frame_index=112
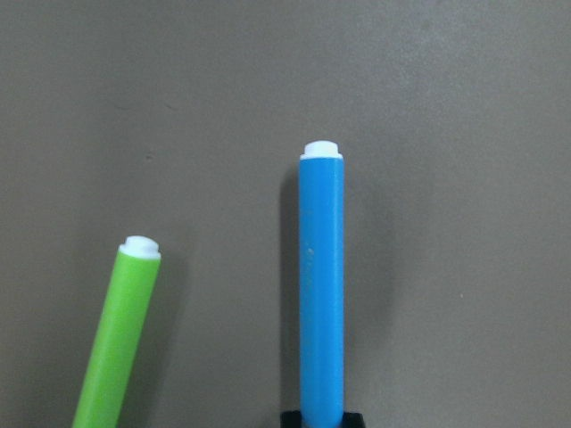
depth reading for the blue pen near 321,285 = 16.0 cm
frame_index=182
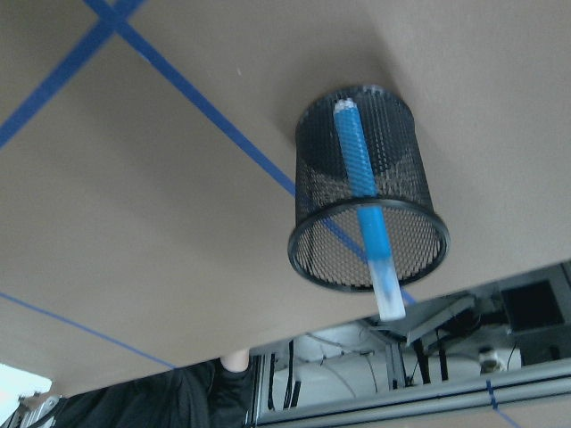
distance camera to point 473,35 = 22.7 cm
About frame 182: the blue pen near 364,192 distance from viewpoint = 21.8 cm
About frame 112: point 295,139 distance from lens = 18.6 cm
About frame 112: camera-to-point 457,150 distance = 18.5 cm
